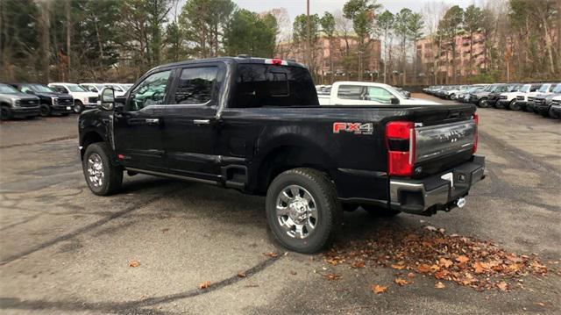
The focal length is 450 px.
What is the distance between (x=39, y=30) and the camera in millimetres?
45969

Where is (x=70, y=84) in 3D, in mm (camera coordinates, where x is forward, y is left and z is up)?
(27859, 12866, 4459)

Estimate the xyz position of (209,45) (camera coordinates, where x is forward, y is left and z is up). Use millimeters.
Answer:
(55406, 8707, 13675)

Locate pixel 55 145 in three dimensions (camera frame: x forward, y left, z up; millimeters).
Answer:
(14016, 6932, 378)

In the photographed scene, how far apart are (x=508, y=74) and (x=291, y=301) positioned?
7158 cm

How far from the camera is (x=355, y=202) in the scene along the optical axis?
14.1 ft

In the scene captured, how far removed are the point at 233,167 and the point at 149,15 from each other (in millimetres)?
53218

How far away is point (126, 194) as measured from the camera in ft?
23.7

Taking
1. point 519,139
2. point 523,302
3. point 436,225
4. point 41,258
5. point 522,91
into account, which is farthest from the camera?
point 522,91

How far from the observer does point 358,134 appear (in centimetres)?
408

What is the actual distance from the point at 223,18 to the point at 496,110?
3599 cm

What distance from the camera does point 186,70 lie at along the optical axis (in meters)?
5.72

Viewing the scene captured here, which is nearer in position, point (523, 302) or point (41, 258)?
point (523, 302)

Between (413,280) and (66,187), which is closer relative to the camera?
(413,280)

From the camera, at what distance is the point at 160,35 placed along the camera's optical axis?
2130 inches

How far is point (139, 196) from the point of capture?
7055mm

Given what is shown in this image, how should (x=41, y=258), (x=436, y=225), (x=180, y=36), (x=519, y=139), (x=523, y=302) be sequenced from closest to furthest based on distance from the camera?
1. (x=523, y=302)
2. (x=41, y=258)
3. (x=436, y=225)
4. (x=519, y=139)
5. (x=180, y=36)

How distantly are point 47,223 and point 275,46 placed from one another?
2665 inches

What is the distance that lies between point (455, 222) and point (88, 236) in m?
4.42

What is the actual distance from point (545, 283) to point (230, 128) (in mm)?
3391

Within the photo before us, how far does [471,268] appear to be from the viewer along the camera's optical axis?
4.25 m

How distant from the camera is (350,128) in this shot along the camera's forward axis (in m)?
4.14

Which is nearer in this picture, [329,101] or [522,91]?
[329,101]
